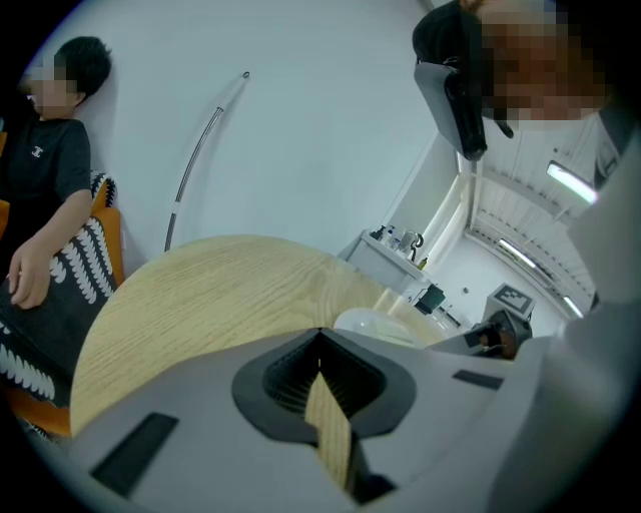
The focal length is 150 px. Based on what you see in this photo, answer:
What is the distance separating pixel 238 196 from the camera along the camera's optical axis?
0.523 metres

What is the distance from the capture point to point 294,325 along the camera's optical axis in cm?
15.8

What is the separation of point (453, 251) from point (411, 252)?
3.492 metres

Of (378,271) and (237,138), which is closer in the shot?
(237,138)

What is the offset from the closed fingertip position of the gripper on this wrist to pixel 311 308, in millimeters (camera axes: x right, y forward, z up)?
(-20, 90, -16)

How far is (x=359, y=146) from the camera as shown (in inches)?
25.47

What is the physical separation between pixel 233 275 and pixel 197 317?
0.078m

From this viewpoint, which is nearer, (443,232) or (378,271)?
(378,271)

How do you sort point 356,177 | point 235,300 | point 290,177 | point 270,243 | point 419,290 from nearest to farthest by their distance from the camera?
point 235,300 < point 270,243 < point 290,177 < point 356,177 < point 419,290

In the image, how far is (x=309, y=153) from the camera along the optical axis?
22.21 inches

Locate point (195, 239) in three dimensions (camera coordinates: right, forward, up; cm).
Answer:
(-50.4, 50.7, 6.9)

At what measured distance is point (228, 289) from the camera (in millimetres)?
151

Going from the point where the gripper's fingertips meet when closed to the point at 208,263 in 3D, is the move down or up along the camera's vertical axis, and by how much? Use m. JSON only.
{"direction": "up", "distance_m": 0.046}

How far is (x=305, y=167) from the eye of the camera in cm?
59.3

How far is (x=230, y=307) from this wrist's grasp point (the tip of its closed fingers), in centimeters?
9.9

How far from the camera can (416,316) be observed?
1.121ft

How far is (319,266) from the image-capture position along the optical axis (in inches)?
13.49

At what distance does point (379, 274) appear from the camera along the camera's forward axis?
0.884 meters

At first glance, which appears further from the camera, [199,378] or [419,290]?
[419,290]

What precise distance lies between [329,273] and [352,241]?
714 millimetres

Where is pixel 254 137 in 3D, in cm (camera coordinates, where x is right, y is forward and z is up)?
(-23.5, 43.2, 42.5)

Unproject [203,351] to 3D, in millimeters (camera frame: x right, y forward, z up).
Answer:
(-85, 83, -69)

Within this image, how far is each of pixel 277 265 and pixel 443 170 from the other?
2.250 meters

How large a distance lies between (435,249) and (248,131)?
11.497 feet

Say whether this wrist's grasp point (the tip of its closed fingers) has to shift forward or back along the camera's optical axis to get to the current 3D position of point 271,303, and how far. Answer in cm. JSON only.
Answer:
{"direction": "forward", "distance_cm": 6.0}

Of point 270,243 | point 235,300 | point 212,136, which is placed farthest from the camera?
point 212,136

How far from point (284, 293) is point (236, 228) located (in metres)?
0.519
